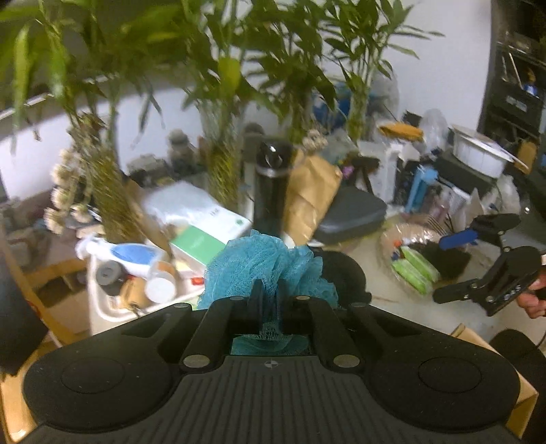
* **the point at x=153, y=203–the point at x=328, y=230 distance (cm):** 38.3
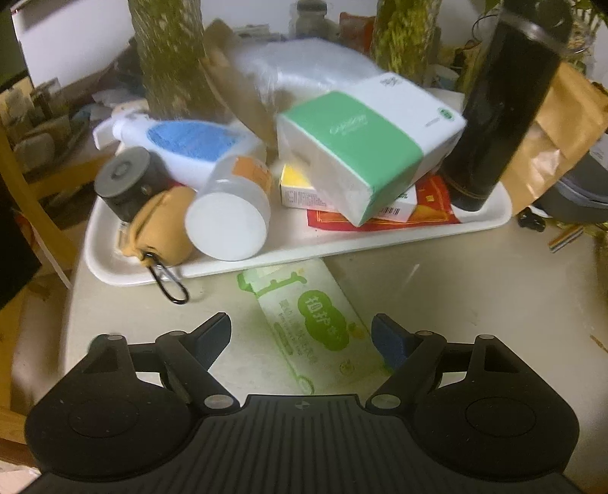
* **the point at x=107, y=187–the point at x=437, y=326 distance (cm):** 28.6
